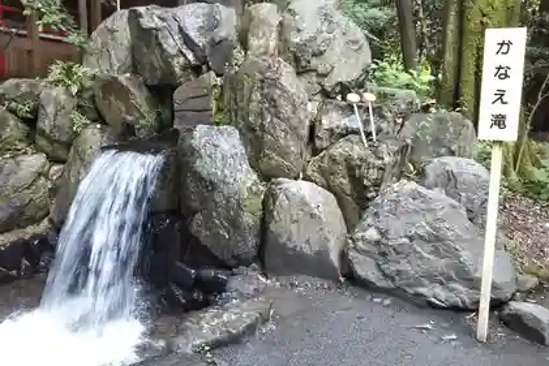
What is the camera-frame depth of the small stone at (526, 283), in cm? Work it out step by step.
Edge pixels: (516, 282), (539, 282)
Actual size across the line of sight: about 23.8 cm
Size in pixels = 539 - 516 = 23 px
Focal length: about 520 px
Distance from the camera = focal length * actual size / size in pixels = 520 * 23.8 / 23 = 538.1 cm
